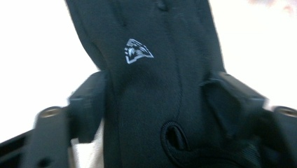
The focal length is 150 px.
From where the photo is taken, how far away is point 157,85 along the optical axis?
102 mm

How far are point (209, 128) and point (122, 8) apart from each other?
112 mm

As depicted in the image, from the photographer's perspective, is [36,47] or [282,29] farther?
[282,29]

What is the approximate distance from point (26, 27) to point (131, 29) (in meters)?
0.083

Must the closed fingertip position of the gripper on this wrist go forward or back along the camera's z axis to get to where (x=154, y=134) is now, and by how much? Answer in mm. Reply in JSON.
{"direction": "back", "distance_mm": 21}

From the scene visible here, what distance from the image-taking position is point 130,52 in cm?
11.4

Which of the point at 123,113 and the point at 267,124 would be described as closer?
the point at 267,124

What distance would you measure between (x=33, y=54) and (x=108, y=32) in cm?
5.7

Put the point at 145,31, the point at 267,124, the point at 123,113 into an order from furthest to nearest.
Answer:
1. the point at 145,31
2. the point at 123,113
3. the point at 267,124

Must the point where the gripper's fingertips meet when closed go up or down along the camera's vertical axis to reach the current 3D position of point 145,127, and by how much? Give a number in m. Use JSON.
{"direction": "down", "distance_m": 0.024}

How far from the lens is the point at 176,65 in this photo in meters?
0.112

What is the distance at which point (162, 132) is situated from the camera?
91 millimetres

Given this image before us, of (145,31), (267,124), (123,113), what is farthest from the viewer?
(145,31)

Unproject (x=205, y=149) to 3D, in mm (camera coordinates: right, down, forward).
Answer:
(33, 38, 89)

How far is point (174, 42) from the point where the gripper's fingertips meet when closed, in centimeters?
3.8

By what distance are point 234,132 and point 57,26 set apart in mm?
140

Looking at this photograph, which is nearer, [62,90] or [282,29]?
[62,90]

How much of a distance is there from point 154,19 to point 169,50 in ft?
0.118

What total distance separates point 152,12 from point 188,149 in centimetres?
11.1

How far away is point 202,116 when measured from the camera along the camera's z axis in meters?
0.097

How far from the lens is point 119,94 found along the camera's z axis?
101mm

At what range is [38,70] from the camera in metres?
0.109

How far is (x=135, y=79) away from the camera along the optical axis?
0.105 m

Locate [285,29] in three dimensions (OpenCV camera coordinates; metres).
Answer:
(0.124, -0.050, 0.136)

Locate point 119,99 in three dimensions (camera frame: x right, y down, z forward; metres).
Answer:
(-0.019, 0.010, 0.100)

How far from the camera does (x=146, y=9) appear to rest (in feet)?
0.423

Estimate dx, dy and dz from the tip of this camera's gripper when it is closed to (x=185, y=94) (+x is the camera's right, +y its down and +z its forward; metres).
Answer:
(0.014, 0.005, -0.011)
